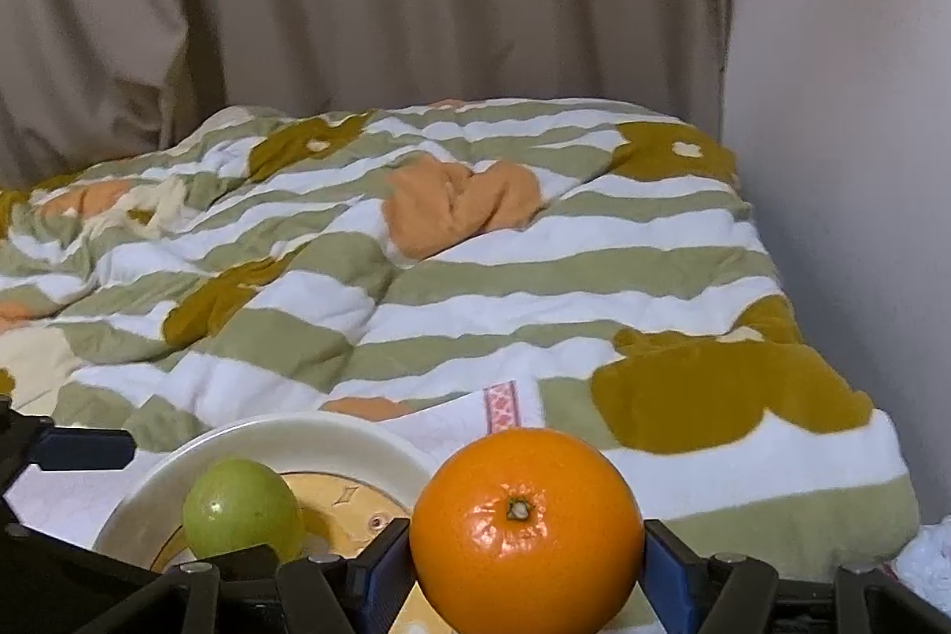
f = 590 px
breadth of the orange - 5.0cm.
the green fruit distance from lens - 22.2cm.
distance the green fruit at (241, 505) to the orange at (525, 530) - 16.2cm.
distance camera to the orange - 11.3cm.
